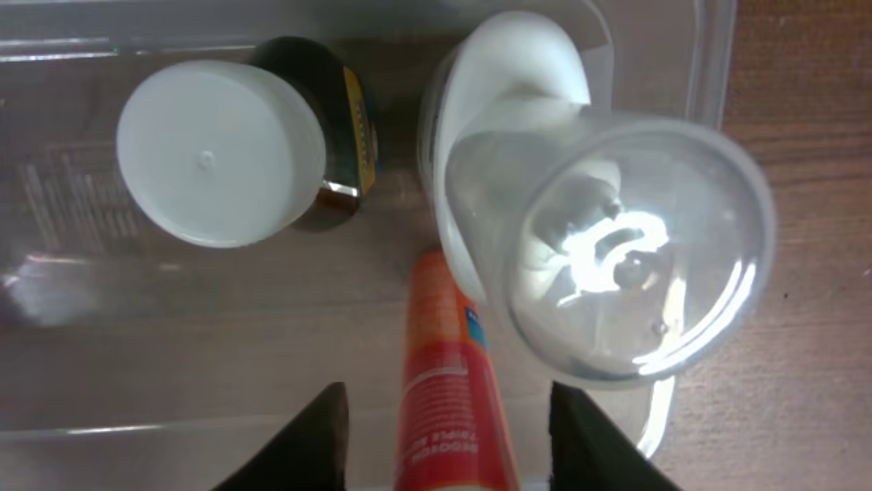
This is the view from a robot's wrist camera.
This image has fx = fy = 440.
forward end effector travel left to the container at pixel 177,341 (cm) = 9.7
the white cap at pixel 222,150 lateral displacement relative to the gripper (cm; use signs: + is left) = +3.3
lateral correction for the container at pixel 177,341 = left
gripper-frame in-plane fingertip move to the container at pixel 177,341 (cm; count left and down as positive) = [+12.1, +5.7]
